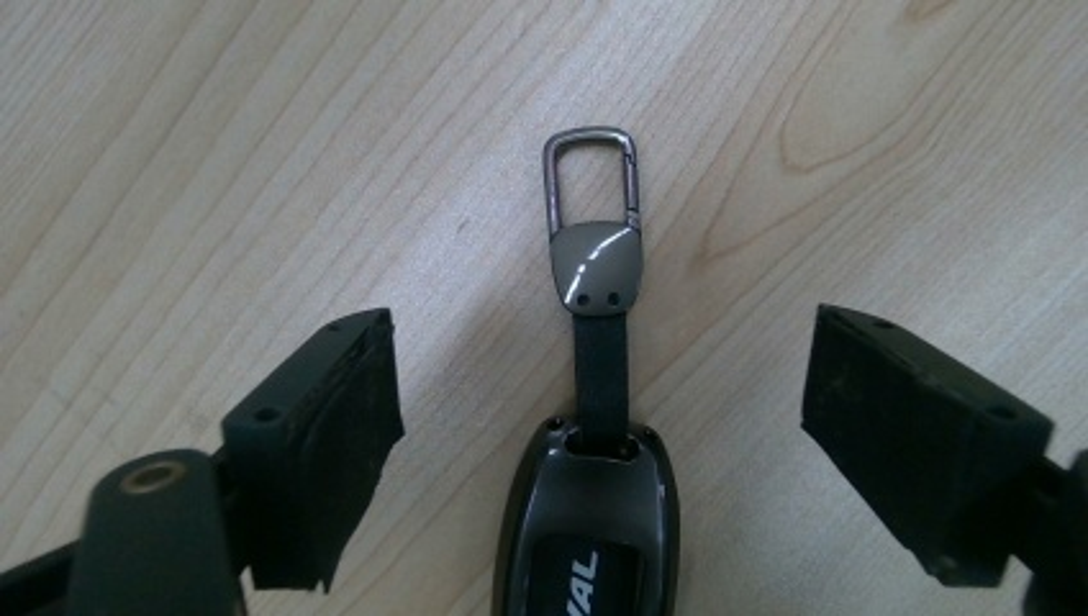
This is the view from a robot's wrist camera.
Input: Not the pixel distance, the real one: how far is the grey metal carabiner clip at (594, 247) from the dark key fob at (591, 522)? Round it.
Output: 6 cm.
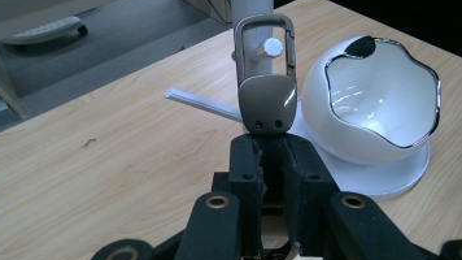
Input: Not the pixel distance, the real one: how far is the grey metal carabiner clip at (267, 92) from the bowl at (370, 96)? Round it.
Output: 26 cm.
